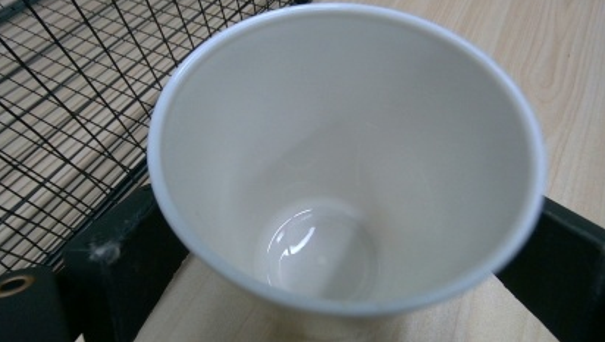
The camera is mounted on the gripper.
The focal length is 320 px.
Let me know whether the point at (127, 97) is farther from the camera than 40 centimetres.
No
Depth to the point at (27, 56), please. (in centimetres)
23.4 centimetres
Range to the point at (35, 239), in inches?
6.1 inches
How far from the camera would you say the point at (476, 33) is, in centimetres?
23.5 centimetres
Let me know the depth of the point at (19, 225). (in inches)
6.3 inches
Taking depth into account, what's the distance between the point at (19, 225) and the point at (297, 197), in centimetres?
14.3 centimetres
